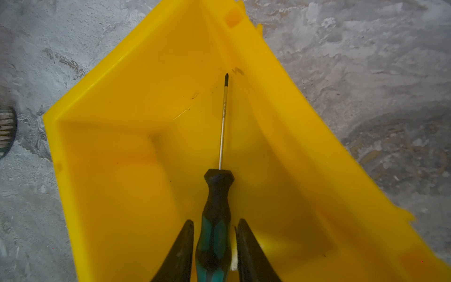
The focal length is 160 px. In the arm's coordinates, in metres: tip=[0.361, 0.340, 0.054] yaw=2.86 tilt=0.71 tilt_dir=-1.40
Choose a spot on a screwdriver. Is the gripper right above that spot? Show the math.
Screwdriver: pixel (213, 250)
Spot straight below the gripper: (214, 228)
Offset right in the picture: about 0.001 m
Offset up in the picture: about -0.009 m
Picture right, in the arm's axes = (cos(yaw), sin(yaw)) = (cos(2.86), sin(2.86)) = (-0.961, 0.278)
Picture up, in the arm's axes = (-sin(yaw), cos(yaw)) = (-0.278, -0.961)
Move = offset right * picture right + offset up * picture up = 0.001 * (-0.961, 0.278) + (-0.009) * (-0.278, -0.961) = (0.002, 0.009) m
Target = tip + move = (0.361, 0.340) + (0.002, 0.009) = (0.363, 0.349) m
Distance to move = sqrt(0.002^2 + 0.009^2) = 0.009 m
Lined up (within 0.02 m)? 0.009 < 0.02, so yes
